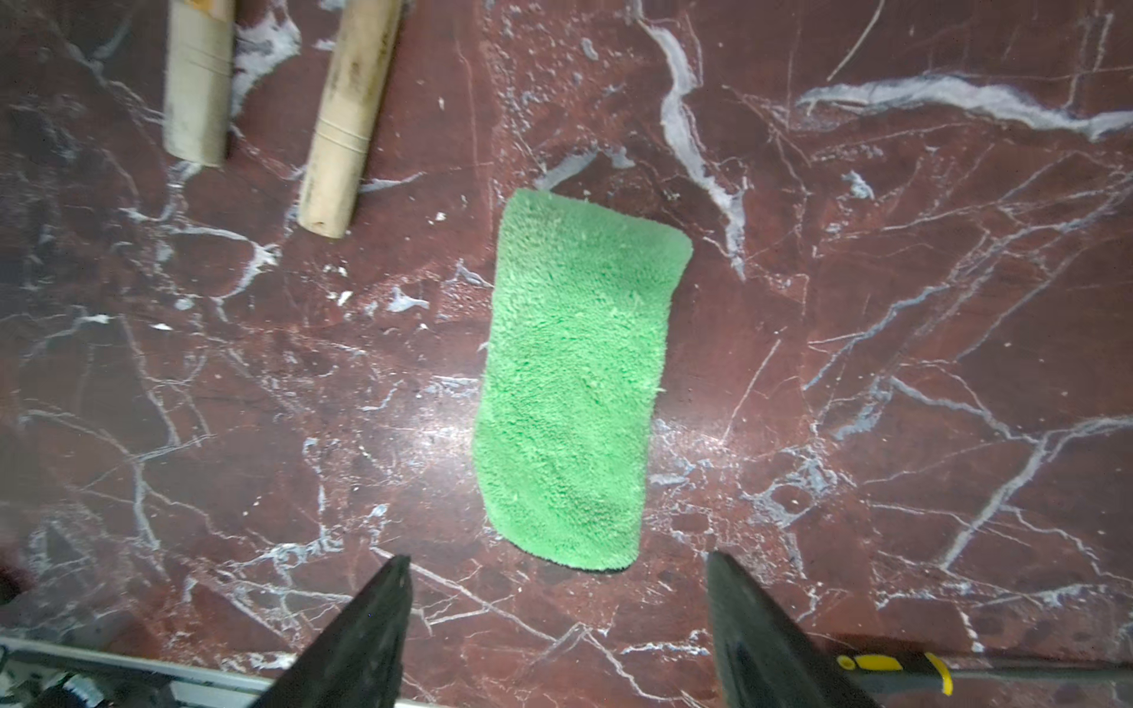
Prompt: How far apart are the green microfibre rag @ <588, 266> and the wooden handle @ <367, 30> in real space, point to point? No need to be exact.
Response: 144 mm

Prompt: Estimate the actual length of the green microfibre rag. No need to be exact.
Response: 159 mm

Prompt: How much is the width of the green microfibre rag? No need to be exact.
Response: 75 mm

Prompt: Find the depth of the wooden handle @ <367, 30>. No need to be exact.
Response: 179 mm

